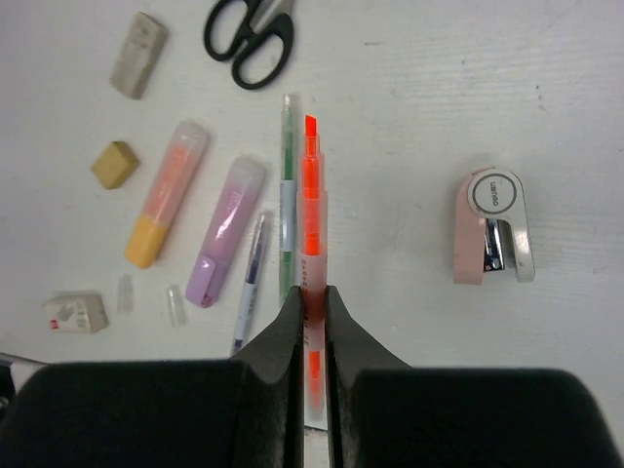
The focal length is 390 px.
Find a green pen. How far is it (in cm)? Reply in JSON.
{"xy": [287, 185], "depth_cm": 25.1}
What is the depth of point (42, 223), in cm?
33.8
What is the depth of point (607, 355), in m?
0.220
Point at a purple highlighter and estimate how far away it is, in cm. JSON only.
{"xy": [226, 234], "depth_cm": 26.7}
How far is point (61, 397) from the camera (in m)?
0.032
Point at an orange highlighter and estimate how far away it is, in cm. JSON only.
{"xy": [166, 194], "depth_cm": 27.3}
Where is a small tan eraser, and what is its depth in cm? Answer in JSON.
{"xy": [115, 164], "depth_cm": 28.2}
